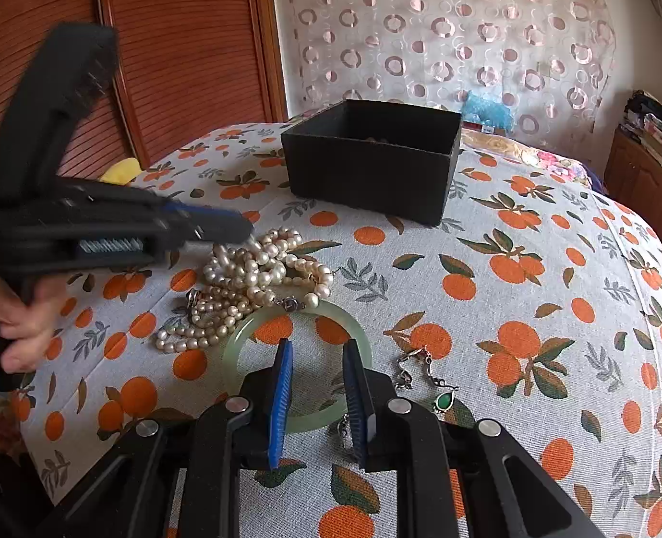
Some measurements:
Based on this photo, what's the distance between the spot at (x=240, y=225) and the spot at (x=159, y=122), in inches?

36.0

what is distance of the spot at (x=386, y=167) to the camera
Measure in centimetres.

19.1

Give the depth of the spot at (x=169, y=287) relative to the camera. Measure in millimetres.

179

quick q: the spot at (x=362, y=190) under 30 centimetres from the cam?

yes

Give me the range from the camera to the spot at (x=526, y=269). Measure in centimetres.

17.1

